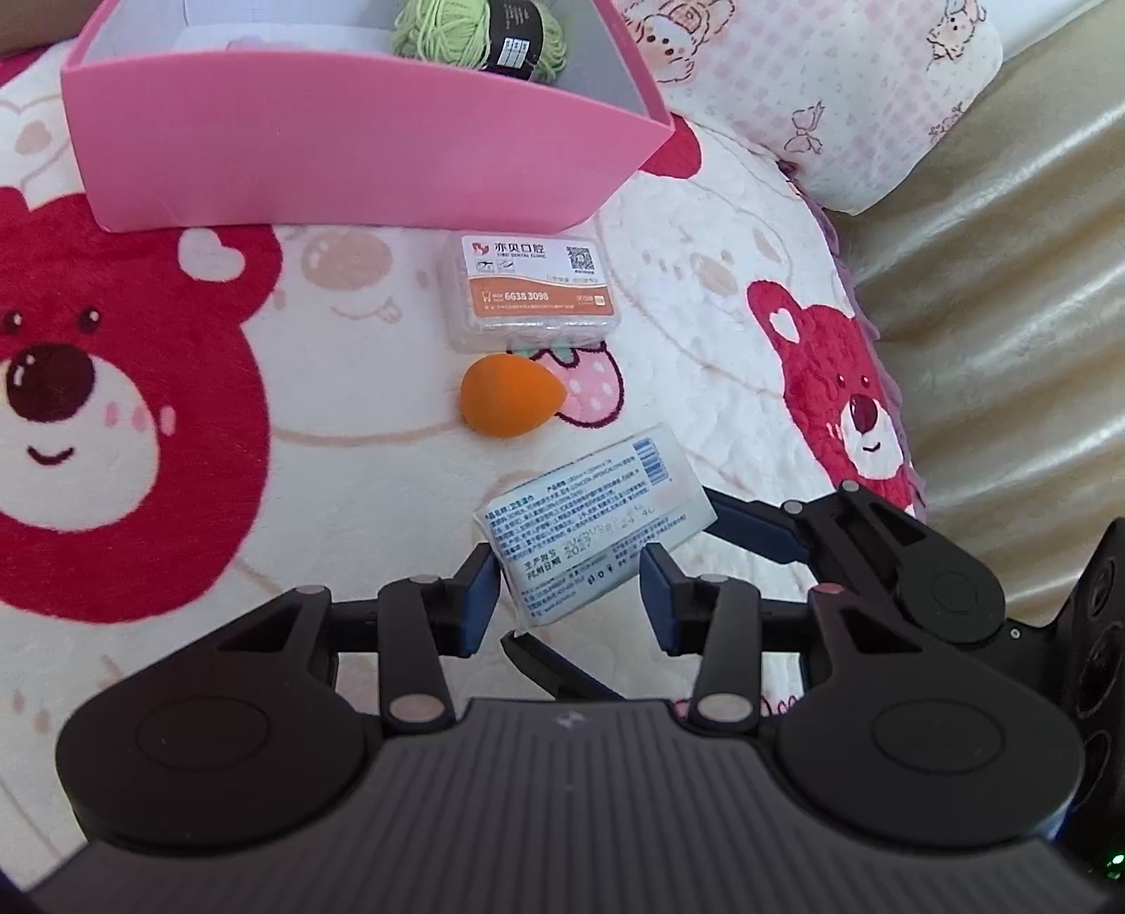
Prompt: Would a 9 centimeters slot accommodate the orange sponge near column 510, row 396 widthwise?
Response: Yes.

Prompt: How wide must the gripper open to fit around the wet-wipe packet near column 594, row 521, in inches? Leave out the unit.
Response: 1.6

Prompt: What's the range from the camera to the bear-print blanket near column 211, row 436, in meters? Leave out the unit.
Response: 0.185

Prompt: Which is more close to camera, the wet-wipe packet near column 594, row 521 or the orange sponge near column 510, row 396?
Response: wet-wipe packet

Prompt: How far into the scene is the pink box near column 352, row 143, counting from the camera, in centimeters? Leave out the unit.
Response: 18.7

